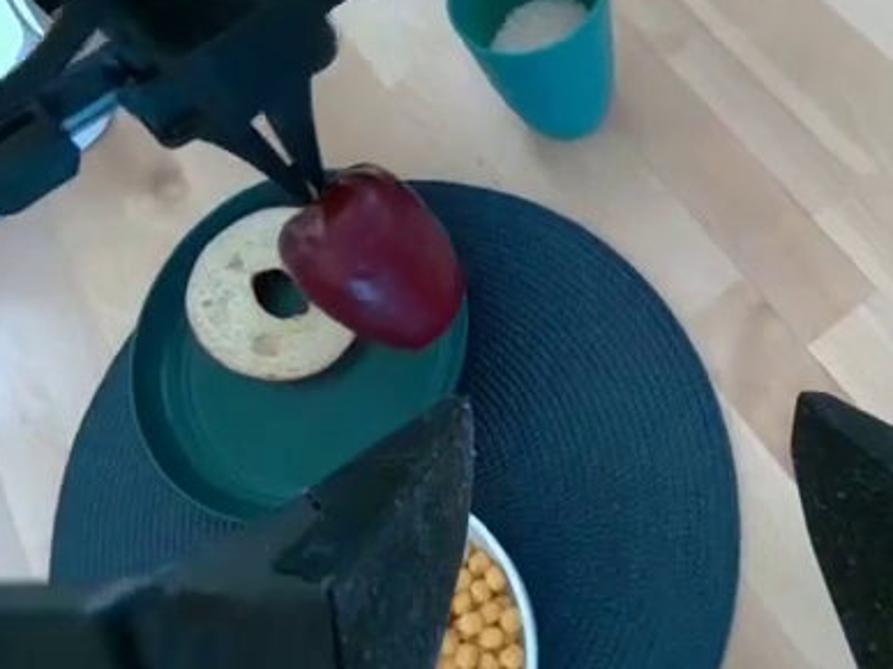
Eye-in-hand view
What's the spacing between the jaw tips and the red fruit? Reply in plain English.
My estimate: 236 mm.

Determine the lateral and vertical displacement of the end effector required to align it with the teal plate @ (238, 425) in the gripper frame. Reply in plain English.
It's 190 mm to the left and 153 mm down.

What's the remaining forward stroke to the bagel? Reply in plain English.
The bagel is 310 mm ahead.

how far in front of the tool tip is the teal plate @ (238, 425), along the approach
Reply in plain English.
Roughly 273 mm ahead of the tips.

